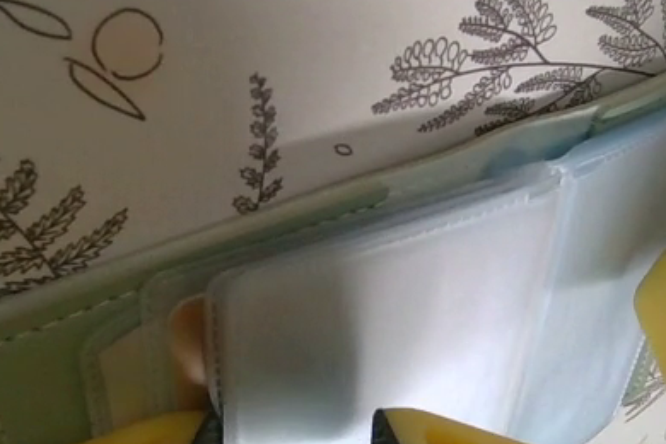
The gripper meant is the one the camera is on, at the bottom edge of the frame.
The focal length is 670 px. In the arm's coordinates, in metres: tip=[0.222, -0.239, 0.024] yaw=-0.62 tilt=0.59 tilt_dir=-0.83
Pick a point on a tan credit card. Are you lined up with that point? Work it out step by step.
Tan credit card: pixel (186, 342)
Where the gripper would land: (272, 409)
Error right in the picture ≈ -0.010 m
Error up in the picture ≈ 0.017 m
Picture right, in the arm's axes = (cos(yaw), sin(yaw)) = (cos(-0.62), sin(-0.62)) = (0.814, -0.581)
Picture up, in the arm's axes = (-sin(yaw), cos(yaw)) = (0.581, 0.814)
Move = error right · picture right + error up · picture up = -0.010 · (0.814, -0.581) + 0.017 · (0.581, 0.814) = (0.002, 0.020) m
Target = tip + move = (0.222, -0.239) + (0.002, 0.020) = (0.224, -0.219) m
Length of the move = √(0.002² + 0.020²) = 0.02010 m
Lined up (within 0.02 m)? 0.02010 ≥ 0.02, so no
